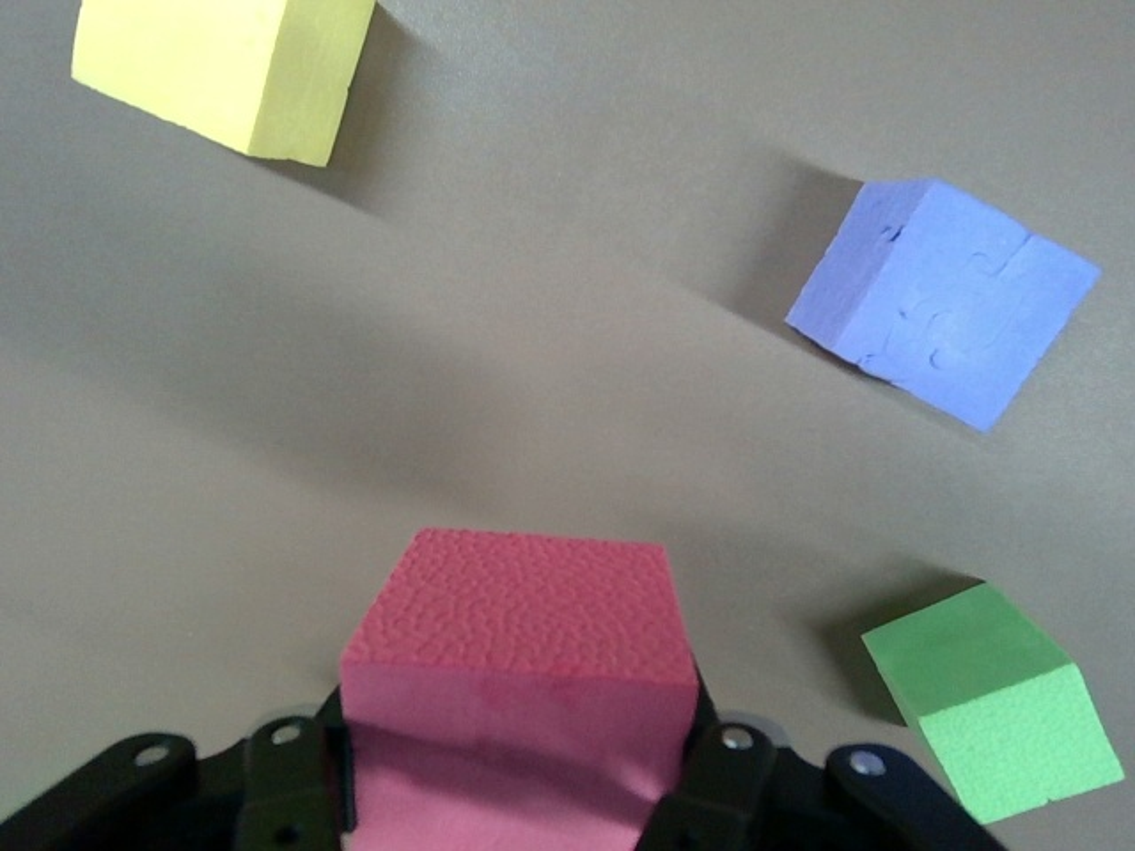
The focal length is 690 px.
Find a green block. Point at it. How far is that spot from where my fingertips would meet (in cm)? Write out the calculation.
Where the fingertips would meet: pixel (529, 692), depth ~ 16.4 cm
Green block: pixel (995, 699), depth ~ 25.5 cm
Forward = object depth - fingertip depth = 25.5 - 16.4 = 9.1 cm
Right of the fingertips ~ 16.8 cm
Down from the fingertips ~ 3.8 cm
Distance = sqrt(forward**2 + right**2 + down**2) = sqrt(9.1**2 + 16.8**2 + 3.8**2) = 19.5 cm
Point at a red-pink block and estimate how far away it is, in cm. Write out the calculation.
Pixel: (522, 681)
Edge pixels: (343, 689), (697, 689)
Size in pixels = 697 - 343 = 354 px
True size ~ 6.0 cm
Depth = focal length * true size / size in pixels = 690 * 6.0 / 354 = 11.7 cm
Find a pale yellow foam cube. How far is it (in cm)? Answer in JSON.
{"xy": [254, 75], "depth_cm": 20.6}
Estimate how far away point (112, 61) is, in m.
0.21
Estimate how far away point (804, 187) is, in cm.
26.0
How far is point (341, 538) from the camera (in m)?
0.32
